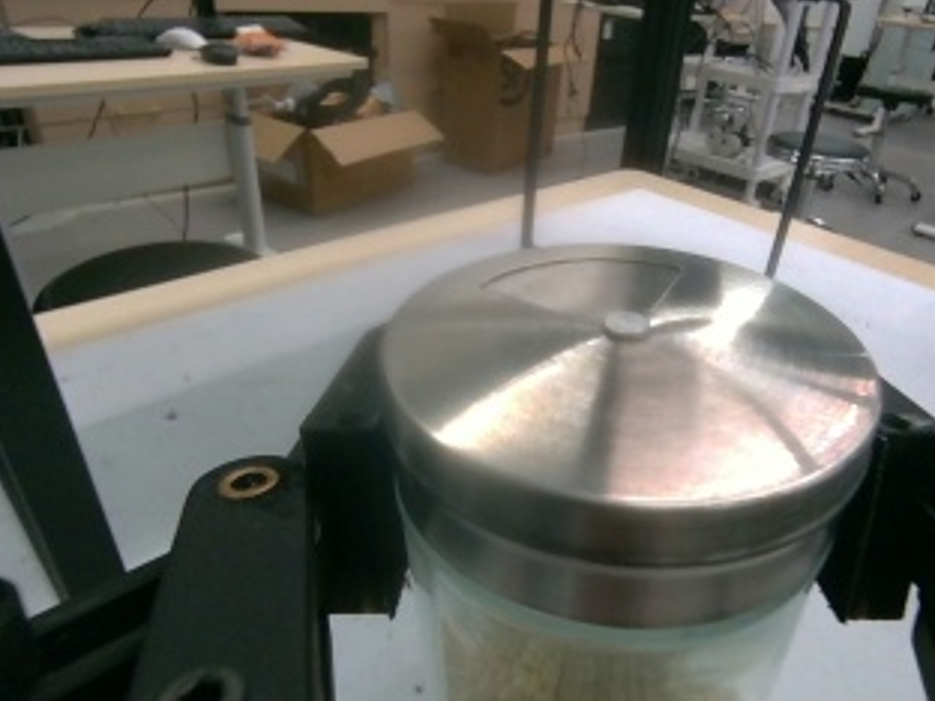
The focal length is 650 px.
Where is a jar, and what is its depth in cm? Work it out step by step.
Location: (633, 396)
Opposite edges: (397, 473), (861, 473)
Size in the image = 861 - 397 = 464 px
True size ≈ 5.1 cm
Distance = focal length × true size / size in the image = 650 × 5.1 / 464 = 7.1 cm
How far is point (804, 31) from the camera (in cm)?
255.8
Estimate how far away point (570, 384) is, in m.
0.075
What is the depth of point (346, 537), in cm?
7.9
